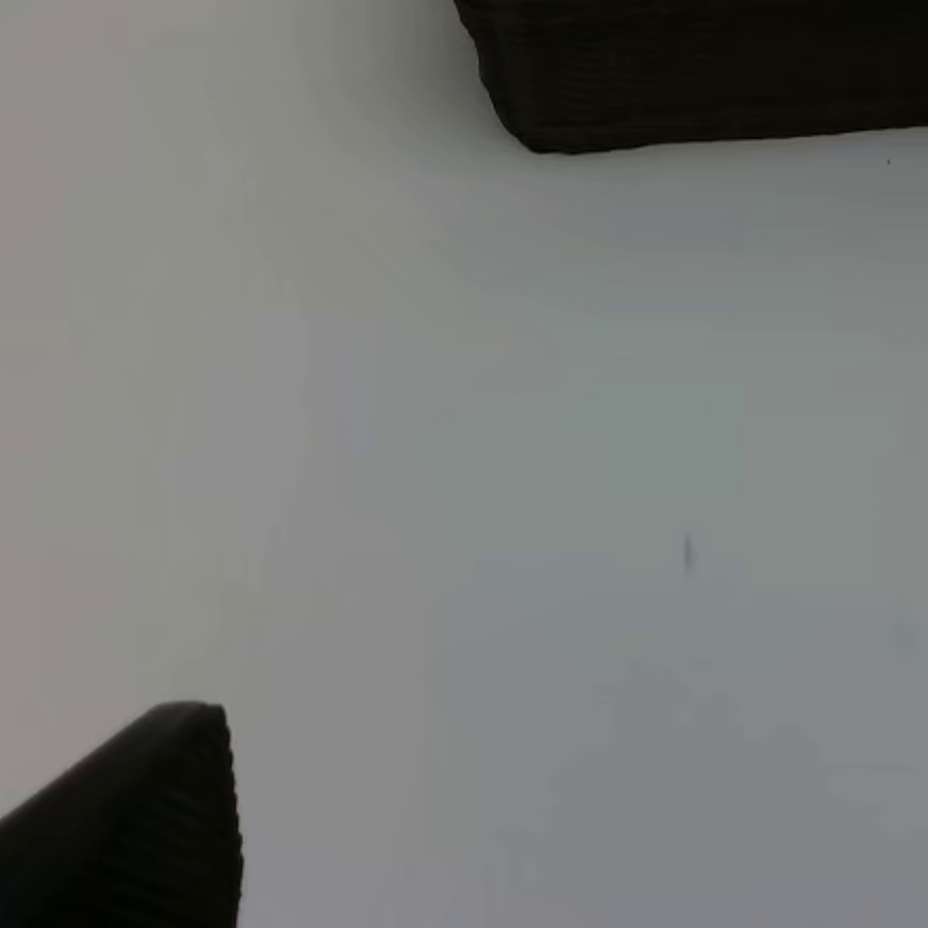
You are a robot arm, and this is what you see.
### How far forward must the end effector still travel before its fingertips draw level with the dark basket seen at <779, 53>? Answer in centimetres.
39.7

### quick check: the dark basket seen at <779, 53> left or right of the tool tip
right

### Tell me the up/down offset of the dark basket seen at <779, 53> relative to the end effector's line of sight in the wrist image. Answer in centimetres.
1.7 up

